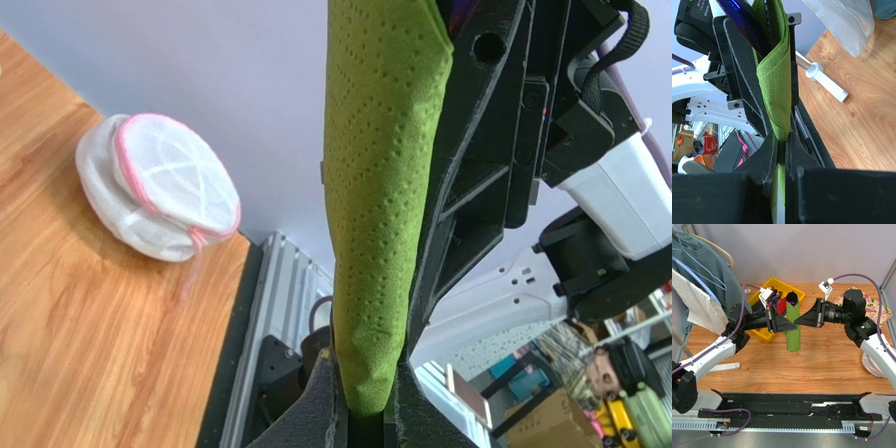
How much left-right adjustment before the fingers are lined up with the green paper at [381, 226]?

3 millimetres to the right.

